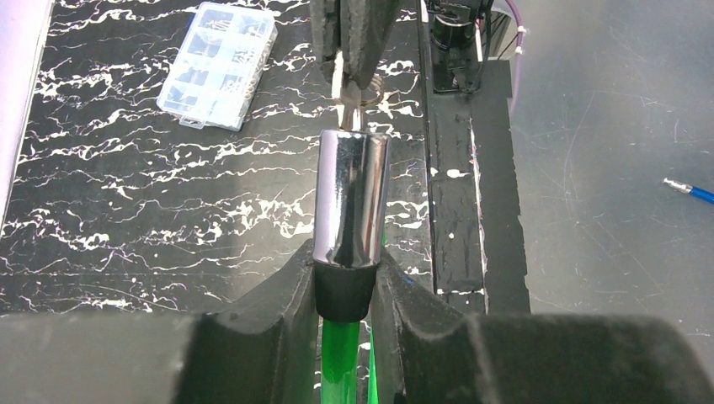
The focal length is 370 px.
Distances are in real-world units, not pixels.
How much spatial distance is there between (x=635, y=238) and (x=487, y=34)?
35.8 cm

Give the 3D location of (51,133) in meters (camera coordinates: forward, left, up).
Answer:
(0.636, 0.529, 0.128)

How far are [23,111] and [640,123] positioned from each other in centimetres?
101.5

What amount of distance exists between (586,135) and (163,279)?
2.136 ft

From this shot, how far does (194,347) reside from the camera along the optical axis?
37 mm

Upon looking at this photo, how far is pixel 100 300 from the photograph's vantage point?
54.8 cm

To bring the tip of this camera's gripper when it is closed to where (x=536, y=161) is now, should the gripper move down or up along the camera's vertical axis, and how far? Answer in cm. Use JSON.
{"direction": "up", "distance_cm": 8.0}

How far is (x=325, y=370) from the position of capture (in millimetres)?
115

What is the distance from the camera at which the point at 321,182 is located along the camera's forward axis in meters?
0.108

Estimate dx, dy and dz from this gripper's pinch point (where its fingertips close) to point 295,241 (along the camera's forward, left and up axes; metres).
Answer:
(0.381, 0.078, -0.035)

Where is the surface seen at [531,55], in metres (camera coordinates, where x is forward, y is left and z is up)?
(0.552, -0.277, 0.229)

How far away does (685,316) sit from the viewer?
442mm

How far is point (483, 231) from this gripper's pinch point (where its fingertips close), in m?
0.394

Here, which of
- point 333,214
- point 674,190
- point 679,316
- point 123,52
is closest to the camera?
point 333,214

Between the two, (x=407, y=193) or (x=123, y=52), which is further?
(x=123, y=52)

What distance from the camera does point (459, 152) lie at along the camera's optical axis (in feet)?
1.745

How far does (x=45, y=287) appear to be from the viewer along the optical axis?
1.854ft

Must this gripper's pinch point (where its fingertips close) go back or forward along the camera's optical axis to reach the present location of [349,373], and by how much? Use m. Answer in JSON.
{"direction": "back", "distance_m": 0.035}

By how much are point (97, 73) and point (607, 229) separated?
865 mm

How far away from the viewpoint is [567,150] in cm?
51.0

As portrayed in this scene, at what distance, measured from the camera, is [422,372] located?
2.06 inches

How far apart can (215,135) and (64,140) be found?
0.284 metres

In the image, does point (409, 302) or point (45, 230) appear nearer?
point (409, 302)

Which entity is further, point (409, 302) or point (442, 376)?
point (409, 302)

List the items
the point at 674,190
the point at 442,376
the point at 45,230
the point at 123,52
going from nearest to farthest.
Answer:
1. the point at 442,376
2. the point at 674,190
3. the point at 45,230
4. the point at 123,52

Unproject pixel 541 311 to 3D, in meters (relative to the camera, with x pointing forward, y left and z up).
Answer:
(0.464, -0.246, -0.136)

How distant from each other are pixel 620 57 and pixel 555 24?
0.347 ft
